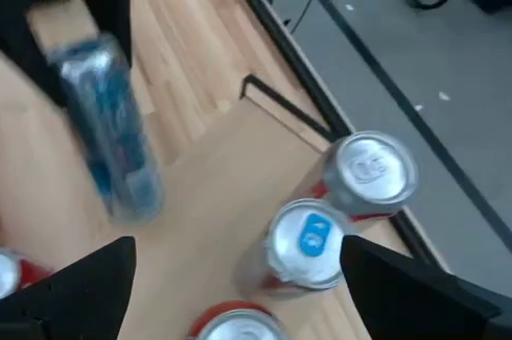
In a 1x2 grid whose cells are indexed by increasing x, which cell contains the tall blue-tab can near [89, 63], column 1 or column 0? column 0
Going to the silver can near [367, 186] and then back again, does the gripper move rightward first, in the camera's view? yes
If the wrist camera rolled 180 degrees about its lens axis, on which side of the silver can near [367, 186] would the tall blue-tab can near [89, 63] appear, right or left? right
